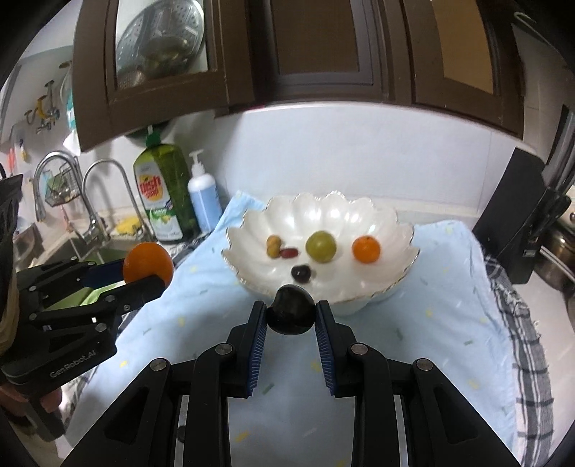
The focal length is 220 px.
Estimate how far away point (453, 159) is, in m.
0.34
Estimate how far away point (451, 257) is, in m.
0.33
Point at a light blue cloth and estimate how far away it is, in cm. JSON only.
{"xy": [442, 315], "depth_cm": 24.3}
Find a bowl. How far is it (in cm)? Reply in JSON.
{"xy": [348, 282], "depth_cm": 31.1}
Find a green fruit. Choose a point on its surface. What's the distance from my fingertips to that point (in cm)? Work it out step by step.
Where the fingertips would meet: pixel (292, 308), depth ≈ 12.9 cm
Green fruit: pixel (320, 245), depth ≈ 33.2 cm
Forward = object depth − fingertip depth = 33.2 − 12.9 = 20.3 cm
Right of the fingertips ≈ 4.3 cm
Down from the fingertips ≈ -3.9 cm
Distance = √(forward² + right² + down²) = √(20.3² + 4.3² + (-3.9)²) = 21.1 cm
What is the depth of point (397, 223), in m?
0.33
